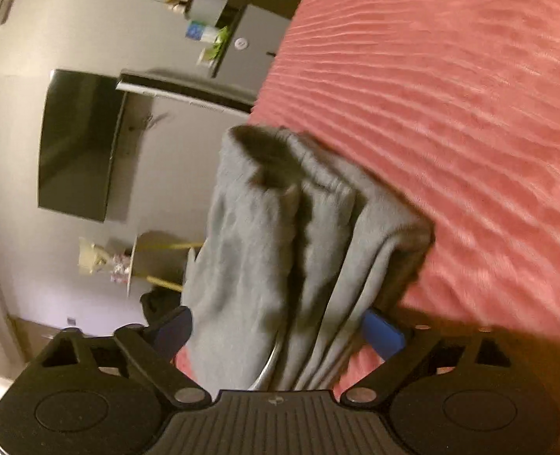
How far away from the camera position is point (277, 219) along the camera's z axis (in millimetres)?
164

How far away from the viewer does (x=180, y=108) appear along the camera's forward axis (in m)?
1.629

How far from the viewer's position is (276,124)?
376 millimetres

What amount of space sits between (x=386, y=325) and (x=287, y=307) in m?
0.082

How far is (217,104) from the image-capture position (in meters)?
1.398

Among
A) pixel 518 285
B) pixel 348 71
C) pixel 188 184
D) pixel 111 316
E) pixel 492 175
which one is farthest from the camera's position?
pixel 111 316

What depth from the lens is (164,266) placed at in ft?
6.983

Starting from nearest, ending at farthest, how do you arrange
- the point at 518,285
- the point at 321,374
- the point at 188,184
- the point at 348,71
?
the point at 518,285
the point at 321,374
the point at 348,71
the point at 188,184

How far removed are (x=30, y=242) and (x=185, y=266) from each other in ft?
4.395

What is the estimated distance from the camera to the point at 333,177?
7.00 inches

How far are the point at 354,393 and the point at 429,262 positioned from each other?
105 mm

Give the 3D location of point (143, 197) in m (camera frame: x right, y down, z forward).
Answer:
(-0.937, -0.218, 1.851)

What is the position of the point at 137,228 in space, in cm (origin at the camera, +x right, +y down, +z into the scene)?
(-103.3, -0.4, 194.8)

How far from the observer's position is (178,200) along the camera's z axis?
1.938 meters

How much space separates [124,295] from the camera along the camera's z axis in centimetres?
218.0

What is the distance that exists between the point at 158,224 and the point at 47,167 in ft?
3.042

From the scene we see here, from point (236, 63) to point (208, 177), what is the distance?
89.7 cm

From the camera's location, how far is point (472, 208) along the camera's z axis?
0.122 metres

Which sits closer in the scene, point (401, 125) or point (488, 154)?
point (488, 154)

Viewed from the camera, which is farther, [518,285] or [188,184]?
[188,184]

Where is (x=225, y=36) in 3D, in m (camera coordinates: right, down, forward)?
(-0.252, -0.913, 1.156)

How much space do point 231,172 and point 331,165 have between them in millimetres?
81

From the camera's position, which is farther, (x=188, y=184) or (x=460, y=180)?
(x=188, y=184)
